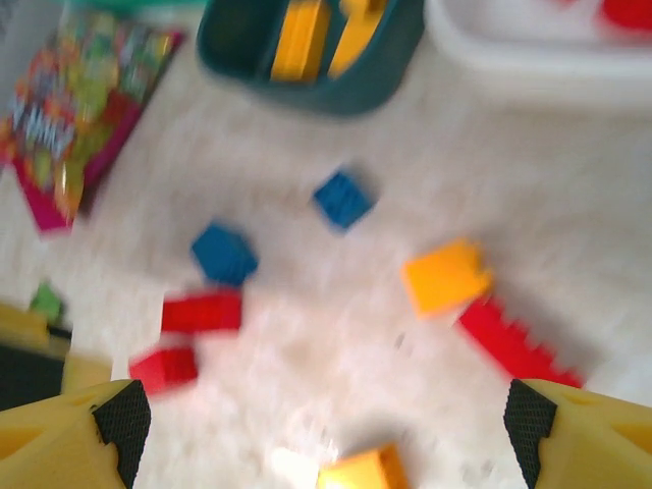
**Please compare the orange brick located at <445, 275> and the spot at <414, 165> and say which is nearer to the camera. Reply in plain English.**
Should be the orange brick located at <445, 275>.

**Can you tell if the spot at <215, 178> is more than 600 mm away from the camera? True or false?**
False.

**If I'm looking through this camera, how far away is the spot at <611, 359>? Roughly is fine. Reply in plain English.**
That's 202 mm.

